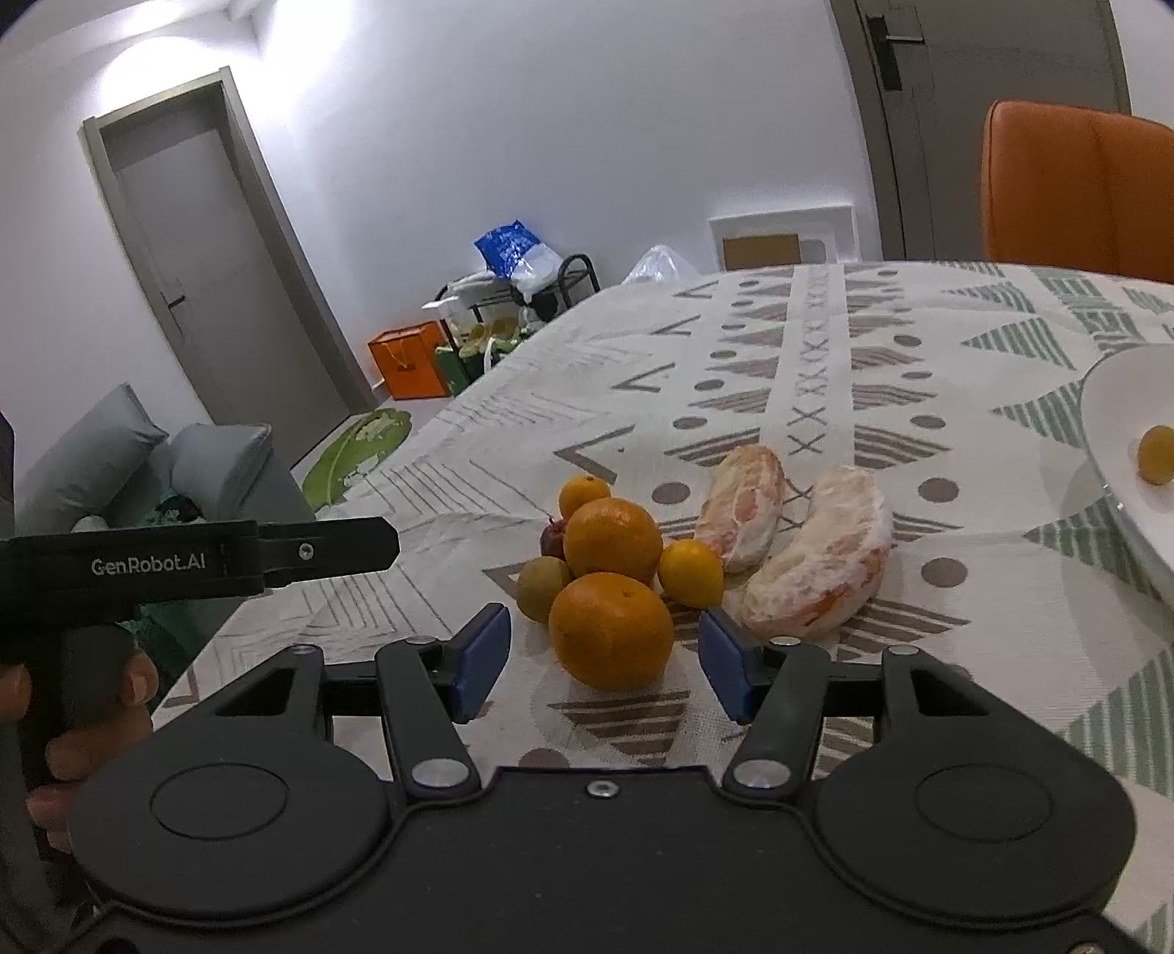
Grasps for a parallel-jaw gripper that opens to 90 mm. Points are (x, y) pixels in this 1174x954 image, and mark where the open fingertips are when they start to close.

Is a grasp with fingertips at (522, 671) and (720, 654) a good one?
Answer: Yes

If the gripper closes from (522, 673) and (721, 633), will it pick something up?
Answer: Yes

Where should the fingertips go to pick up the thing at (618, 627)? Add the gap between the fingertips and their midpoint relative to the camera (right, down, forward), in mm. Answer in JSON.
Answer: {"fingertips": [[517, 674], [722, 613]], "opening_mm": 76, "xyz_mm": [5, 57, 186]}

